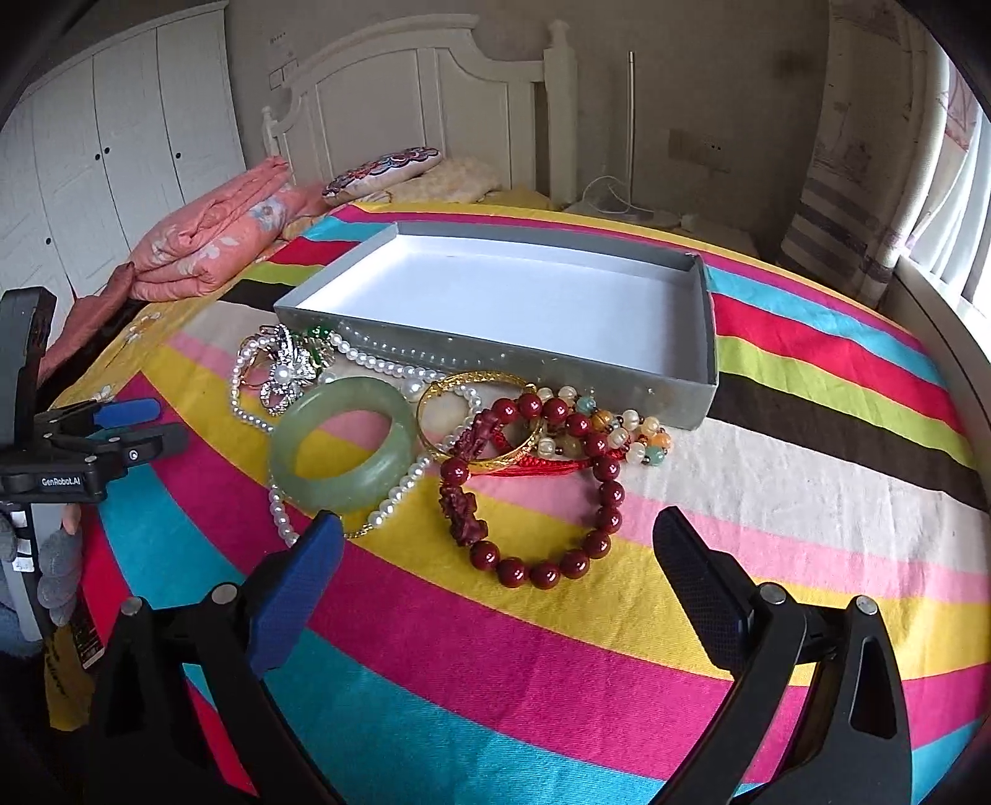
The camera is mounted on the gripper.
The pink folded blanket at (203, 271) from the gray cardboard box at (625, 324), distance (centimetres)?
109.0 centimetres
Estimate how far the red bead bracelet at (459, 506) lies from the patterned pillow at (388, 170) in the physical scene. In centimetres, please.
102.1 centimetres
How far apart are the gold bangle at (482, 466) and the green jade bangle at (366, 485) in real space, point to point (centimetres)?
5.0 centimetres
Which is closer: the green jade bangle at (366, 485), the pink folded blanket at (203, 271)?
the green jade bangle
